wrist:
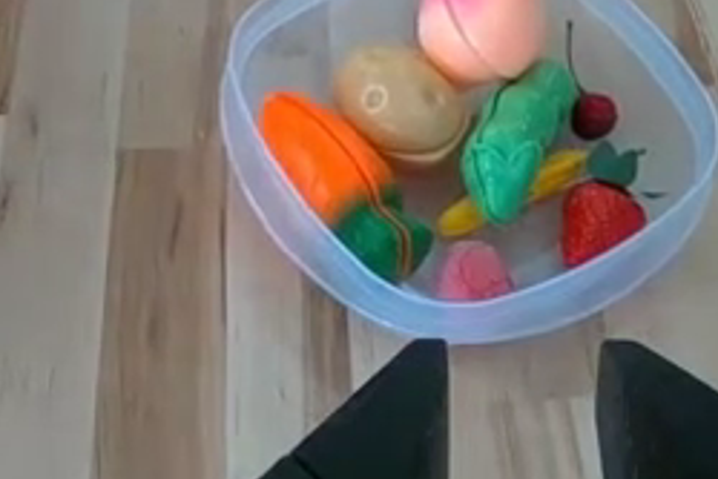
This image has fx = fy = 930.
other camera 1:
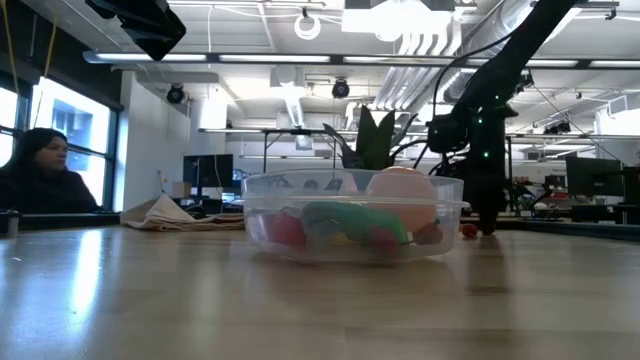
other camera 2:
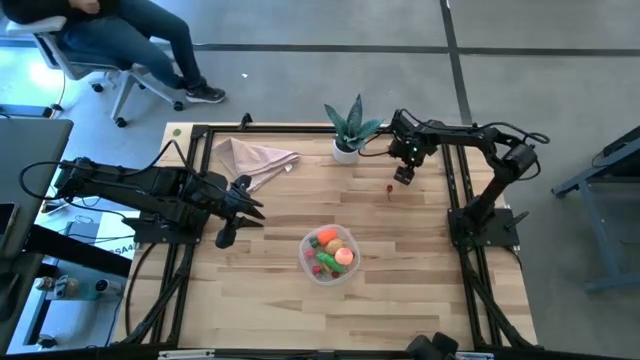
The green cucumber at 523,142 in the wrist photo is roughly three centimetres across.
